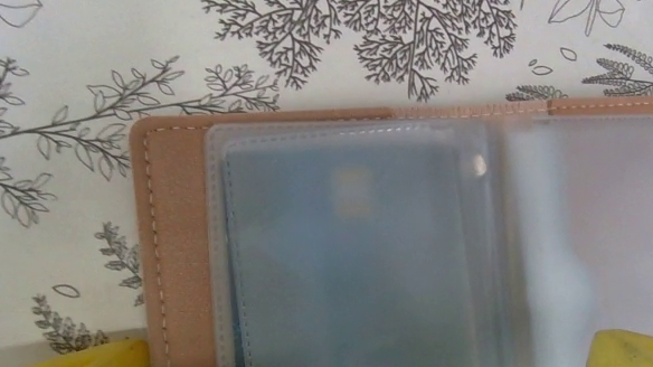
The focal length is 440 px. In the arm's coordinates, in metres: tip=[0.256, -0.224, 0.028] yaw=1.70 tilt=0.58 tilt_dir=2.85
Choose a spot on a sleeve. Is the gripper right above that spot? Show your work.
Sleeve: at (348, 310)
Where the gripper would land: (357, 344)
Gap right in the picture ≈ -0.002 m
Gap up in the picture ≈ 0.008 m
Picture right, in the arm's axes = (cos(yaw), sin(yaw)) = (cos(1.70), sin(1.70)) = (-0.129, 0.992)
Picture up, in the arm's axes = (-sin(yaw), cos(yaw)) = (-0.992, -0.129)
Move = gap right × picture right + gap up × picture up = -0.002 × (-0.129, 0.992) + 0.008 × (-0.992, -0.129) = (-0.008, -0.003) m
Goal = tip + move = (0.256, -0.224) + (-0.008, -0.003) = (0.248, -0.227) m
Distance to move = √((-0.008)² + (-0.003)²) = 0.009 m
Lined up (within 0.02 m)? 0.009 < 0.02, so yes
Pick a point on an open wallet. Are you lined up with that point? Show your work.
Open wallet: at (447, 299)
Where the gripper would land: (357, 344)
Gap right in the picture ≈ 0.024 m
Gap up in the picture ≈ 0.009 m
Picture right, in the arm's axes = (cos(yaw), sin(yaw)) = (cos(1.70), sin(1.70)) = (-0.129, 0.992)
Picture up, in the arm's axes = (-sin(yaw), cos(yaw)) = (-0.992, -0.129)
Move = gap right × picture right + gap up × picture up = 0.024 × (-0.129, 0.992) + 0.009 × (-0.992, -0.129) = (-0.012, 0.023) m
Goal = tip + move = (0.256, -0.224) + (-0.012, 0.023) = (0.244, -0.201) m
Distance to move = √((-0.012)² + 0.023²) = 0.026 m
Lined up (within 0.02 m)? 0.026 ≥ 0.02, so no
